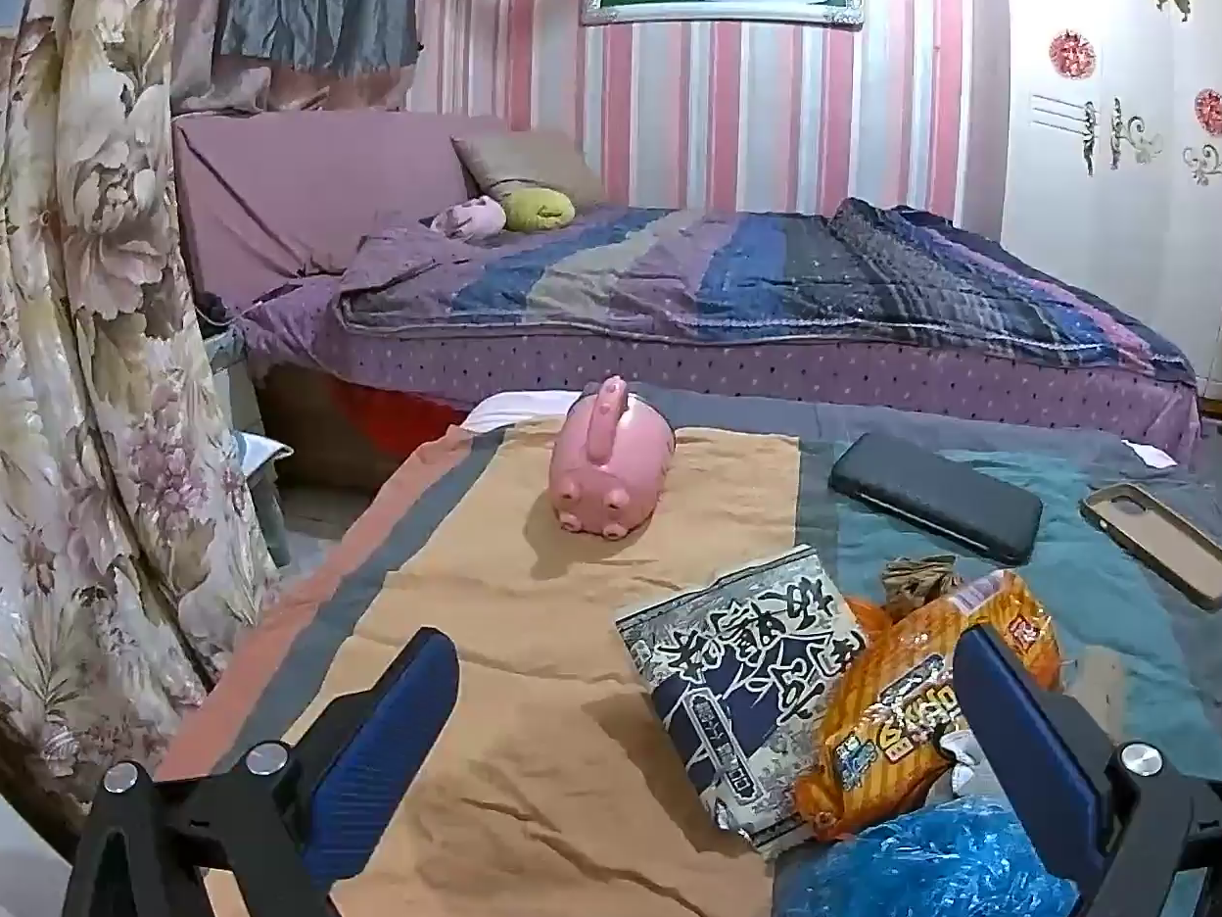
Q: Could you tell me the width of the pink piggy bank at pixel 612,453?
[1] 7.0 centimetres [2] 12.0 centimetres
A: 1
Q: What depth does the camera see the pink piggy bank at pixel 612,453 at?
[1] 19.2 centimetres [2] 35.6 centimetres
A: 2
